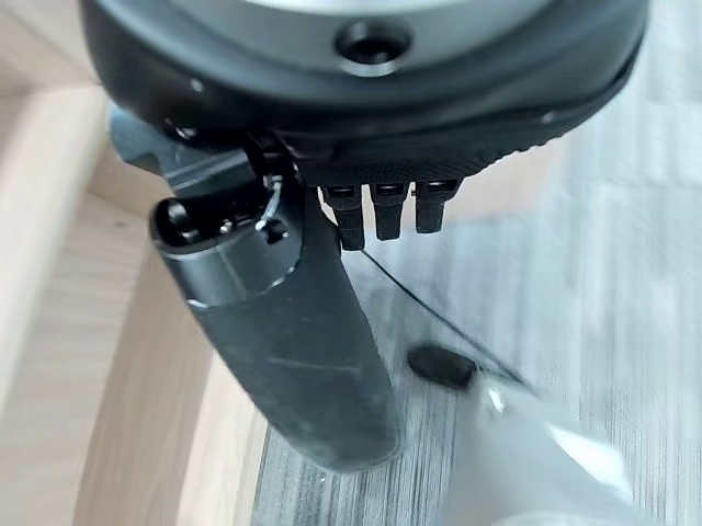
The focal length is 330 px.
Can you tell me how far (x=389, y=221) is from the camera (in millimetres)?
137

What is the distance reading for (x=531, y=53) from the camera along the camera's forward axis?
4.1 centimetres

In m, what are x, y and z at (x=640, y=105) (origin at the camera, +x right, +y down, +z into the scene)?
(0.525, -0.306, 0.597)

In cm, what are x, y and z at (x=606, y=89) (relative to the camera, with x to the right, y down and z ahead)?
(3.7, -2.6, 4.7)

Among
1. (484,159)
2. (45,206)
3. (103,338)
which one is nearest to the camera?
(484,159)

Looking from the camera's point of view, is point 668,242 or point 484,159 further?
point 668,242

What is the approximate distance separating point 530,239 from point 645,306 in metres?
0.20

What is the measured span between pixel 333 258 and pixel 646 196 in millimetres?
722

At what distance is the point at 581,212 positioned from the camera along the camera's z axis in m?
0.58

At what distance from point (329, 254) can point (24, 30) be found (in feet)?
0.98

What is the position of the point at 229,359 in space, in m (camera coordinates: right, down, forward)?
(-0.026, 0.018, 0.071)

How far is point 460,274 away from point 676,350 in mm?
334

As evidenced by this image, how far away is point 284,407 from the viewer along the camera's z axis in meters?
0.08

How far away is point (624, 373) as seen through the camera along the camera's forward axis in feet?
1.67

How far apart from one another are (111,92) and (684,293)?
737 mm

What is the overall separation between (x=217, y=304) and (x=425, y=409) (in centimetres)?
57.0

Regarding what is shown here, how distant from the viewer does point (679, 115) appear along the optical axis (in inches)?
22.79

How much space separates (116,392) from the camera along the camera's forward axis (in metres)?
0.60

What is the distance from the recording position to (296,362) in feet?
0.24

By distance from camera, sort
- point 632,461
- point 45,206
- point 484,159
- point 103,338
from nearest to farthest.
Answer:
1. point 484,159
2. point 45,206
3. point 632,461
4. point 103,338

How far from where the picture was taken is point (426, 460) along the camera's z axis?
1.788 feet

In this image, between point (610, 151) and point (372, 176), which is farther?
point (610, 151)

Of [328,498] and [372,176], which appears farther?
[328,498]
